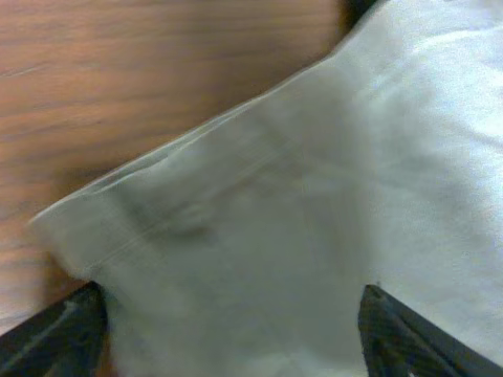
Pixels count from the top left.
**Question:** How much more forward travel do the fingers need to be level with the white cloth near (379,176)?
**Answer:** around 4.4 centimetres

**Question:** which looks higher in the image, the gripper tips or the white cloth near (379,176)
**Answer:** the white cloth near (379,176)

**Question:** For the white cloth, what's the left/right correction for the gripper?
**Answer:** right 5.4 centimetres

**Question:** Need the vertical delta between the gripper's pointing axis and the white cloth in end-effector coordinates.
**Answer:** up 2.3 centimetres

